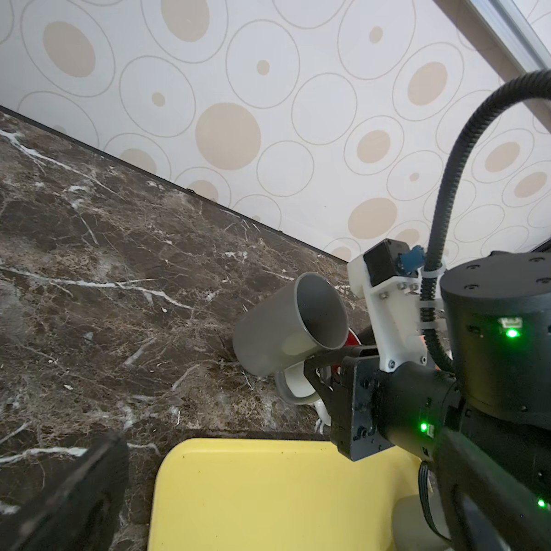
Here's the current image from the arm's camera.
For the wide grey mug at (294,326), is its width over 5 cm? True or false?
true
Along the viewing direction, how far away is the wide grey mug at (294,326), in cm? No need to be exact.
29 cm or so.
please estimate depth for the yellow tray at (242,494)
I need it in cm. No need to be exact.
It's 30 cm away.
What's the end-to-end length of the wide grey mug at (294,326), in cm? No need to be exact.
Roughly 13 cm at its longest.
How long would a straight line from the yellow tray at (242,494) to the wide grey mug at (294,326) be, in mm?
About 167 mm apart.
